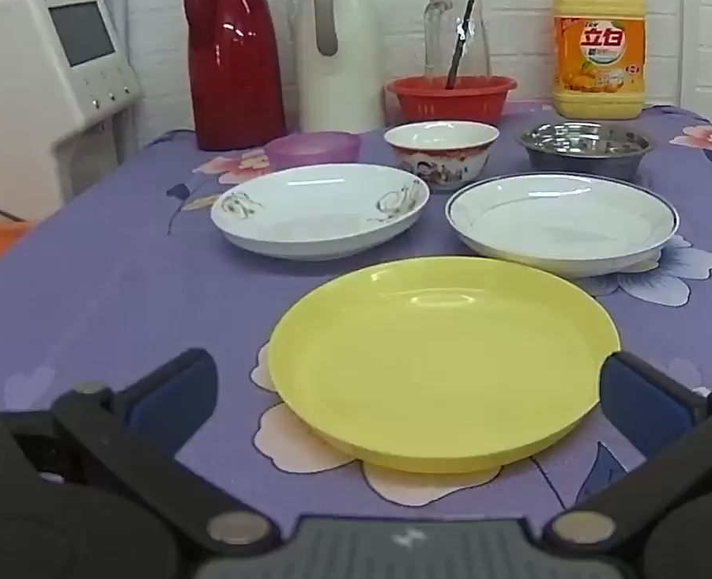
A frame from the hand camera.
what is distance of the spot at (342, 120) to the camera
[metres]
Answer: 0.811
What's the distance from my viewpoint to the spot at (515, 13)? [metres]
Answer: 0.815
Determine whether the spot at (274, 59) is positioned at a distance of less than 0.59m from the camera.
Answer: no
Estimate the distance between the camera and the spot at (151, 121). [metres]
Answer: 0.951
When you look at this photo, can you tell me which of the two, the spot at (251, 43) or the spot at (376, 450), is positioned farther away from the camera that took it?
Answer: spot at (251, 43)
